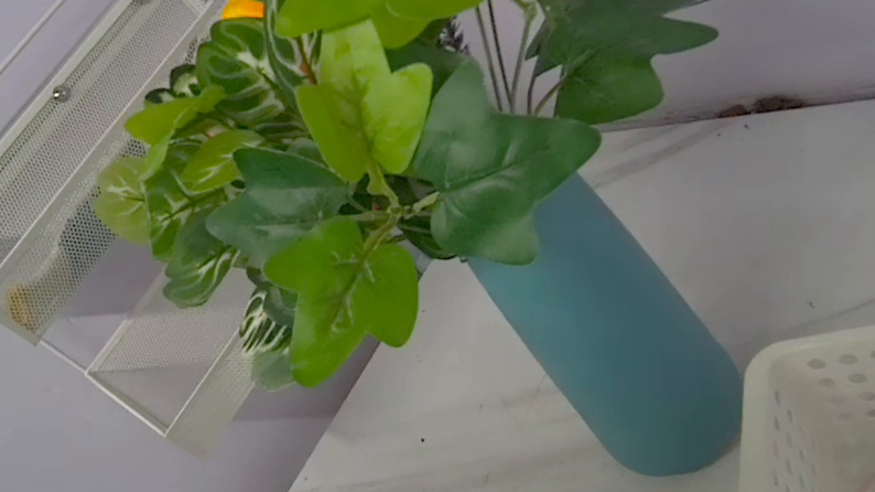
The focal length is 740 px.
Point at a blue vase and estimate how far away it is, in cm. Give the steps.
Pixel: (597, 311)
Endpoints: (558, 387), (676, 291)
Apparent span = sqrt((676 - 558)^2 + (387 - 291)^2) = 152 px
Physical span: about 8.5 cm
Depth = focal length * physical span / apparent span = 740 * 8.5 / 152 = 41.4 cm
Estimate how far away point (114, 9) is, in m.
0.665
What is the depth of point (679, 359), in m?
0.435
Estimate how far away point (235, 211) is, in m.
0.306
